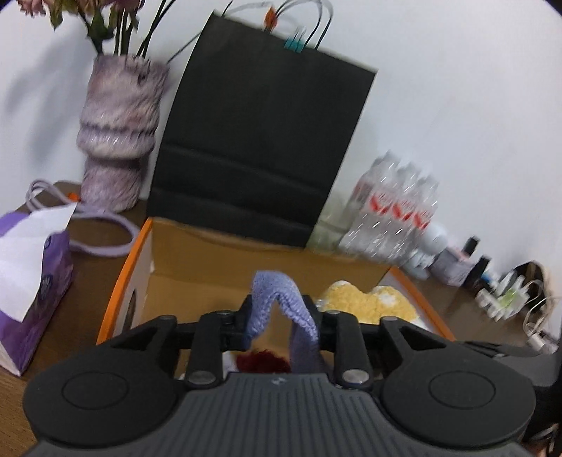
[request] By how much does the camera's distance to the point at [406, 272] exceed its distance to the point at [196, 53]? In millimeters, please. Roughly is fine.
[reply] 297 mm
[request] What's the as-the-crow-flies distance from the point at [427, 286] to the point at [406, 272]? In millimeters, please. Roughly is fine.
[reply] 64 mm
[request] Quick one: depth of the point at [496, 159]? In millimeters, please. Roughly is fine.
[reply] 523 mm
[request] Any idea how far the point at [139, 204] is from the point at [214, 131]? In millimeters, please. Roughly is fine.
[reply] 198 mm
[request] how far between the point at [496, 159] and the point at [311, 228]
In millimeters, please. Roughly is fine.
[reply] 606 mm
[request] Which is farther out, the point at [311, 228] or the point at [214, 131]?
[reply] the point at [311, 228]
[request] What's the camera's distance to the point at [427, 286]? In millimeters, please. Roughly is fine.
[reply] 535 mm
[request] what is distance of the point at [139, 204] to the camera
In millimeters, please. Roughly is fine.
[reply] 407 mm
